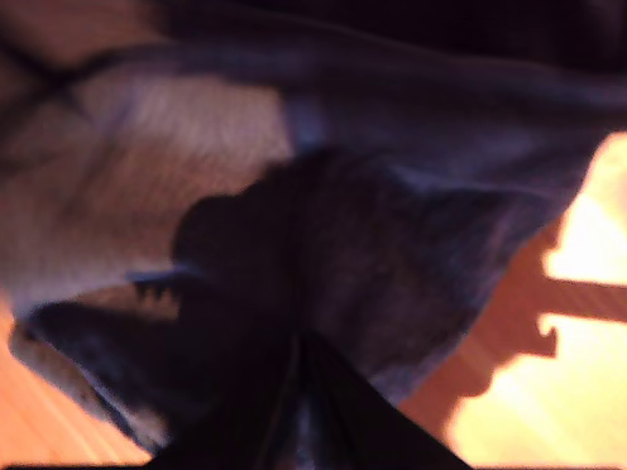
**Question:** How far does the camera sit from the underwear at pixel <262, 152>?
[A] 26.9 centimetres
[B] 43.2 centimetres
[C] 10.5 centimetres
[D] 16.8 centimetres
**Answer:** D

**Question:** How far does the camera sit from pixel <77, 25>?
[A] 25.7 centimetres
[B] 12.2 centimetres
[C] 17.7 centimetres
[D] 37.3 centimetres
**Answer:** C

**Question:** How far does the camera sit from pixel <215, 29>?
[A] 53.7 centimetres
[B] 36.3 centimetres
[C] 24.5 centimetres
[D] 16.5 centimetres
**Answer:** D

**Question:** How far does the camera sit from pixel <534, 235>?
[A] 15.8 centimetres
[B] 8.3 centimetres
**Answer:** A

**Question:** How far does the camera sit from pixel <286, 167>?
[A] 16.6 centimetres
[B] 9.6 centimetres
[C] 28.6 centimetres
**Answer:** A

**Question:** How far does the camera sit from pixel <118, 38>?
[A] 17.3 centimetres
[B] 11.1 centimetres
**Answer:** A

